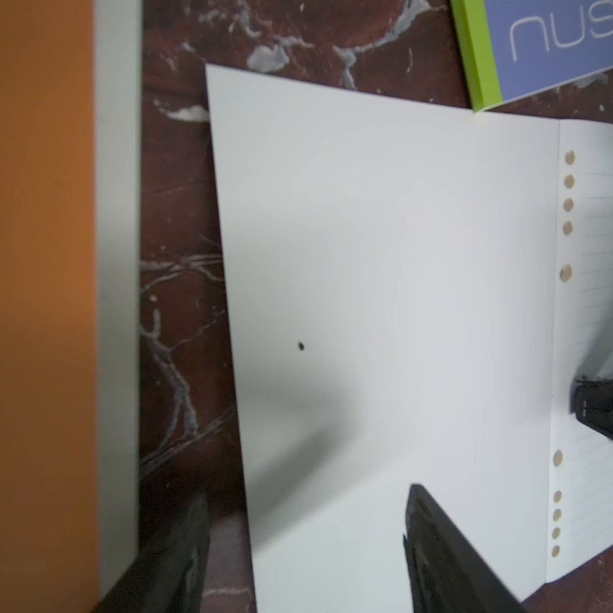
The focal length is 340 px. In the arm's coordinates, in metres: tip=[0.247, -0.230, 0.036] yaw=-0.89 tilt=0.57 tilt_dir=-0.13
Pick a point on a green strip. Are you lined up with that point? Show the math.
Green strip: at (475, 34)
Spot straight below the gripper: (278, 460)
Error right in the image ~ 0.074 m
Error up in the image ~ 0.139 m
Image right, in the arm's axes = (cos(yaw), sin(yaw)) = (cos(-0.89), sin(-0.89)) = (0.629, -0.777)
Image up, in the arm's axes = (-sin(yaw), cos(yaw)) = (0.777, 0.629)
Move = error right * image right + error up * image up = 0.074 * (0.629, -0.777) + 0.139 * (0.777, 0.629) = (0.155, 0.030) m
Goal = tip + move = (0.247, -0.230) + (0.155, 0.030) = (0.402, -0.200) m
Distance to move = sqrt(0.155**2 + 0.030**2) = 0.158 m
Lined up (within 0.02 m)? 0.158 >= 0.02, so no
